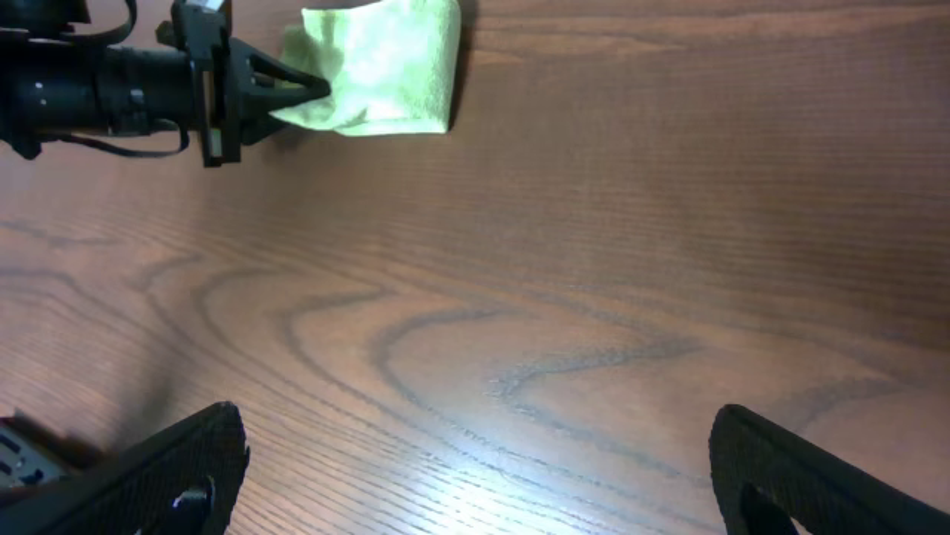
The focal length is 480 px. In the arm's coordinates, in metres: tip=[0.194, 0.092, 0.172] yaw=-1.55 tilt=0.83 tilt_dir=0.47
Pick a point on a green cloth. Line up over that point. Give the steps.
Green cloth: at (380, 46)
Spot straight below the gripper: (621, 426)
Offset right in the picture ≈ -0.147 m
Offset up in the picture ≈ 0.267 m
Picture right, in the arm's axes = (cos(yaw), sin(yaw)) = (cos(-1.55), sin(-1.55)) = (0.021, -1.000)
Picture up, in the arm's axes = (-sin(yaw), cos(yaw)) = (1.000, 0.021)
Move = offset right × picture right + offset up × picture up = -0.147 × (0.021, -1.000) + 0.267 × (1.000, 0.021) = (0.264, 0.153) m
Goal = tip + move = (0.194, 0.092) + (0.264, 0.153) = (0.458, 0.245) m
Distance to move = √(0.264² + 0.153²) = 0.305 m
Already lined up (within 0.02 m)? 0.305 ≥ 0.02, so no
